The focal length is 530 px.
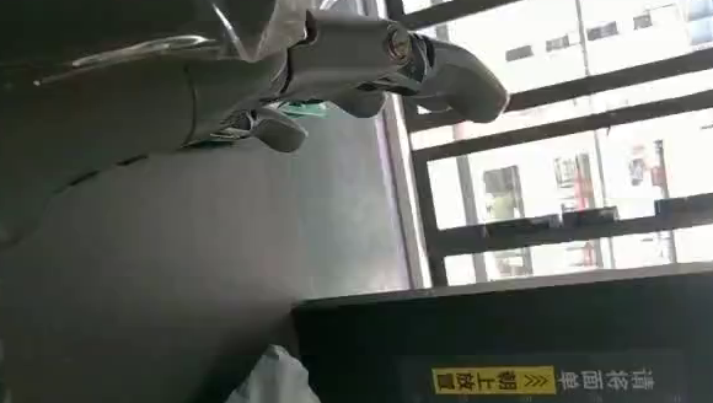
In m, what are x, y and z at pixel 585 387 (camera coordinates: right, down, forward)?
(0.159, 0.129, 0.350)

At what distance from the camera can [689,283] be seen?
316 millimetres

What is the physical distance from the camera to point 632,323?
33.3cm

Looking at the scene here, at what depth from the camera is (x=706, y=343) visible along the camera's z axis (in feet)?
1.027

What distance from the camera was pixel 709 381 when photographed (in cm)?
31.3

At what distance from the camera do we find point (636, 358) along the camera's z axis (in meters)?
0.333

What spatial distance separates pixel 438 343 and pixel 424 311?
0.027 meters

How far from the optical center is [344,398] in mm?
438

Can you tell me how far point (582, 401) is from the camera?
0.352m

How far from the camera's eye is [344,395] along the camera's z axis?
438 millimetres

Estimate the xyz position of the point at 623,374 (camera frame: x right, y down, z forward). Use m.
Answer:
(0.180, 0.116, 0.338)

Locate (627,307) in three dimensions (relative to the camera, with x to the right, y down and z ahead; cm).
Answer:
(17.8, 7.0, 33.4)

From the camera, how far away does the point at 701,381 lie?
0.315 metres
